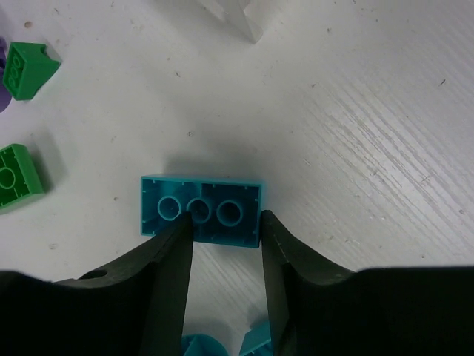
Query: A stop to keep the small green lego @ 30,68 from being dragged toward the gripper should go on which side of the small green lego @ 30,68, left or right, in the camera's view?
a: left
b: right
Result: b
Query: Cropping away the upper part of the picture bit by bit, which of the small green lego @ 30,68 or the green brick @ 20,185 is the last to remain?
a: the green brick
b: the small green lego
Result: a
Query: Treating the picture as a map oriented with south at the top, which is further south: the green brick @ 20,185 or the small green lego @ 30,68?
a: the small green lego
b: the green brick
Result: a
